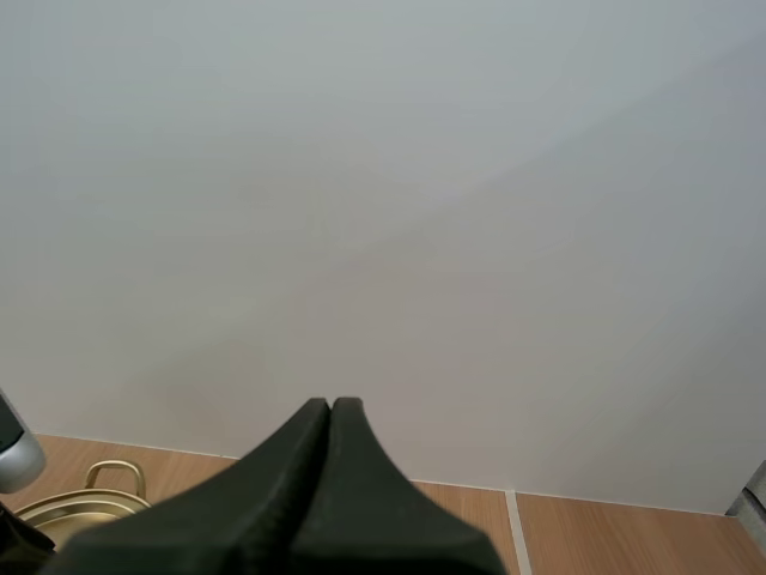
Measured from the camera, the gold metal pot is 40.1 centimeters away.
